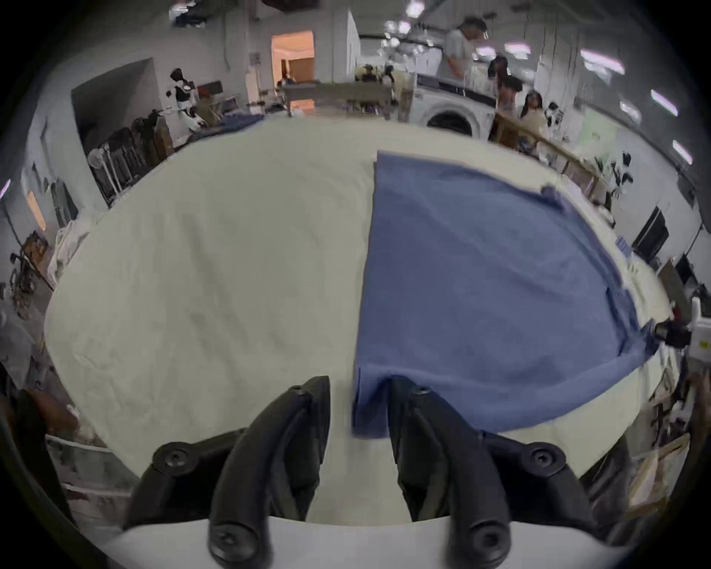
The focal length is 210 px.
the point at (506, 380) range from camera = 14.9 cm
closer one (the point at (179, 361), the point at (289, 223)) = The point at (179, 361)
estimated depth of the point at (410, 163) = 34.0 cm
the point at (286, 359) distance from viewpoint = 15.2 cm
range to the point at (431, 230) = 24.3 cm
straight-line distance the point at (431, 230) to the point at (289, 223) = 17.2 cm
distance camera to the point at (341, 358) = 15.7 cm
